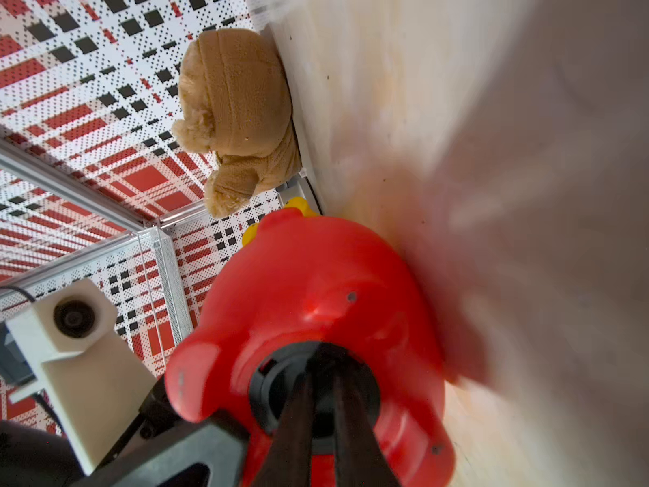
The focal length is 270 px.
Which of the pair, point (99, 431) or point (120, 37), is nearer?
point (99, 431)

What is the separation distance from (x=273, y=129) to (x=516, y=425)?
29.3 cm

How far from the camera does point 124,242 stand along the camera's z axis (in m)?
0.770

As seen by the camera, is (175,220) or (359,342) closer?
(359,342)

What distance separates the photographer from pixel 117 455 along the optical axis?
0.138 meters

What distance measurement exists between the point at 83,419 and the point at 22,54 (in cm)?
49.5

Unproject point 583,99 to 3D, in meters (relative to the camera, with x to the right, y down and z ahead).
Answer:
(0.035, -0.018, 0.037)

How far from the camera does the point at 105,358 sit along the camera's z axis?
6.12 inches

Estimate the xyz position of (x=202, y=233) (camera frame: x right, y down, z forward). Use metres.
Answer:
(-0.366, -0.028, 0.810)

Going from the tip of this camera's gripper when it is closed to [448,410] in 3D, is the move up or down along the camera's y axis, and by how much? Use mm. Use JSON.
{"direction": "down", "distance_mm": 38}

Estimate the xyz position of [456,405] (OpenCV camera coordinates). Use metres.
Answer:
(0.066, 0.076, 0.139)

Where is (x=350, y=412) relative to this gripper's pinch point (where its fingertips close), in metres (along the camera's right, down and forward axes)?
(0.008, -0.005, -0.018)

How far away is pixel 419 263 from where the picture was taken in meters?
0.115

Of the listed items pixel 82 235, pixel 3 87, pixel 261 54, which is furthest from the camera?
pixel 82 235

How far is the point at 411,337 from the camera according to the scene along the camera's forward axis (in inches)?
3.52

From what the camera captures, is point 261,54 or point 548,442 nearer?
point 548,442

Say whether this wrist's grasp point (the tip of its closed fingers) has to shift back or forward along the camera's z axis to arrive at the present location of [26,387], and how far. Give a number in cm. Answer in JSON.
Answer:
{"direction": "forward", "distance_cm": 4.0}

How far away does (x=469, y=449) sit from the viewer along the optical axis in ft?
0.473

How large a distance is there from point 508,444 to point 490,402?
0.015 meters

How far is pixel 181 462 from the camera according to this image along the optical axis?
91 millimetres

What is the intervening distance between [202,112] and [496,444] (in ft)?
0.927

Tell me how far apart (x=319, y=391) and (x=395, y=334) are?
32 millimetres

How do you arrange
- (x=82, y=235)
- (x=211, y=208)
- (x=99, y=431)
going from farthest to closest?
1. (x=82, y=235)
2. (x=211, y=208)
3. (x=99, y=431)

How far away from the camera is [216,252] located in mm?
793

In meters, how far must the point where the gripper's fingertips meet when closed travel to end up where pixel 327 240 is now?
0.051

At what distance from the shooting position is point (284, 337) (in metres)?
0.083

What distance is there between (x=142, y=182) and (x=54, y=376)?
0.626m
